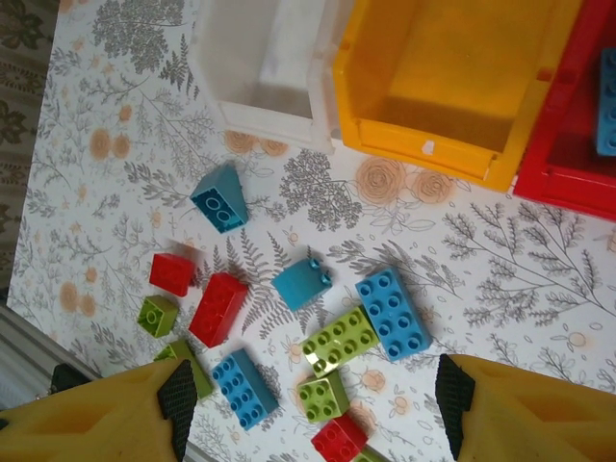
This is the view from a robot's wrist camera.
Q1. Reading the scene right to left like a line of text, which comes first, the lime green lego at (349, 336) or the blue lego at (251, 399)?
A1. The lime green lego

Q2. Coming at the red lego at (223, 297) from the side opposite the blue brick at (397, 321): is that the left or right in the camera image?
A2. Left

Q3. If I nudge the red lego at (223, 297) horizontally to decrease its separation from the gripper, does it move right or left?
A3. Right

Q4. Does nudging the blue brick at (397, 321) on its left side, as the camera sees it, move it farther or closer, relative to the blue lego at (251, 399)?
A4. Farther

